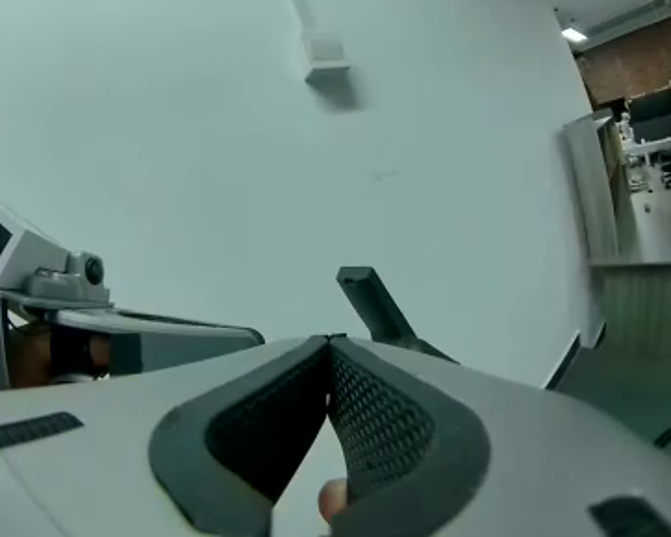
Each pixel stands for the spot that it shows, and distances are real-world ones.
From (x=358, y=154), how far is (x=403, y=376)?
48.4 cm

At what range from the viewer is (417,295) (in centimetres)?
60.5

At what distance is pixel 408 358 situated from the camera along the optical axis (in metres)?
0.102

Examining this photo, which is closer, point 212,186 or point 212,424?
point 212,424

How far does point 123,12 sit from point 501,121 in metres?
0.984

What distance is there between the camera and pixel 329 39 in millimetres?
393

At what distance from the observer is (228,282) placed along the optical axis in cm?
43.1

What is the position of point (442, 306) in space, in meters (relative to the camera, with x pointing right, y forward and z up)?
(0.244, 0.643, -0.094)

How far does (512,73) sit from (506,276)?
2.295 ft

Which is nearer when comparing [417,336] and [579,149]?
[417,336]

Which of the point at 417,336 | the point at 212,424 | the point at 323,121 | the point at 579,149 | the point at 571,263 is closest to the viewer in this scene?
the point at 212,424

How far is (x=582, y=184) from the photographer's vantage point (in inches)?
34.84

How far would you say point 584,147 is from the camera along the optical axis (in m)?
0.807

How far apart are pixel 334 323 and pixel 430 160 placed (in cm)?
40.9

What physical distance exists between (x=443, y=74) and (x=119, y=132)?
2.402 ft

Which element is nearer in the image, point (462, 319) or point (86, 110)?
point (86, 110)

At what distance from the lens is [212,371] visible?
0.088m

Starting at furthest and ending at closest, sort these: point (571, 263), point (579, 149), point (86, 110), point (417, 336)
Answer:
1. point (571, 263)
2. point (579, 149)
3. point (417, 336)
4. point (86, 110)

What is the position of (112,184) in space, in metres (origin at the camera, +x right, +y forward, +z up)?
(-0.330, 0.333, 0.105)

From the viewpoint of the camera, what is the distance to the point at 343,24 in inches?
17.45

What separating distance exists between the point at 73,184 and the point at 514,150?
1.071 m

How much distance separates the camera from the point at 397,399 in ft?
0.266

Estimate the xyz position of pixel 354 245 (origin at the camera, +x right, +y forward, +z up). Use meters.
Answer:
(0.036, 0.522, 0.042)
